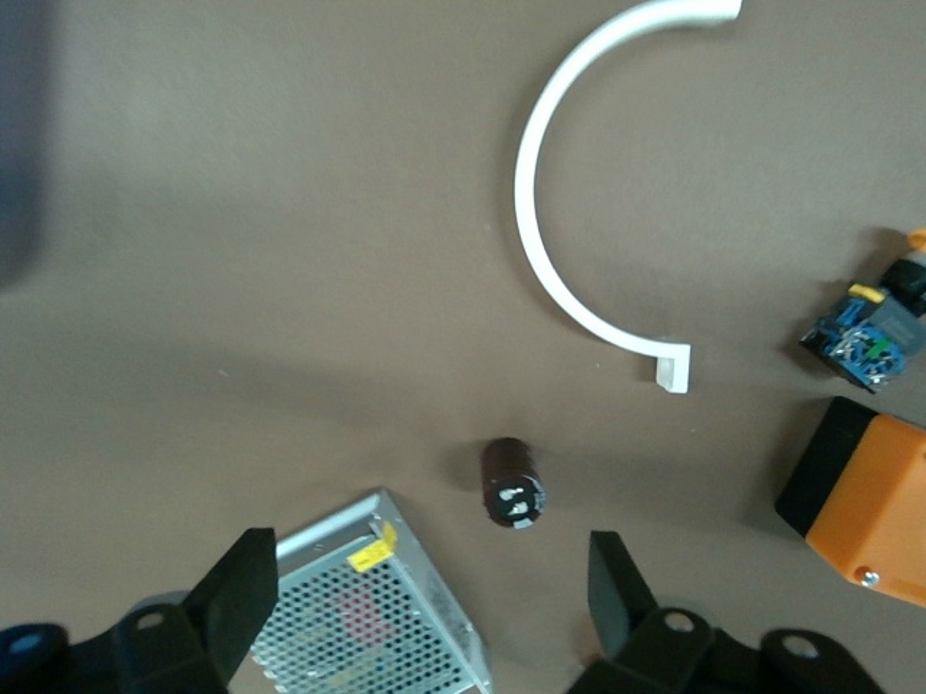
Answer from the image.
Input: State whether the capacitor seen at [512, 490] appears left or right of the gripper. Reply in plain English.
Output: Right for the capacitor seen at [512, 490].
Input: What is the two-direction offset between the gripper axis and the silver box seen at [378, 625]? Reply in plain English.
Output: Move 37 mm to the left and 92 mm down to align with the silver box seen at [378, 625].
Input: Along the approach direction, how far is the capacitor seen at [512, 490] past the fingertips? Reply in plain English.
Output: 103 mm along the approach axis.
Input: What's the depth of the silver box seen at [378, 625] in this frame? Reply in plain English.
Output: I'd estimate 293 mm.
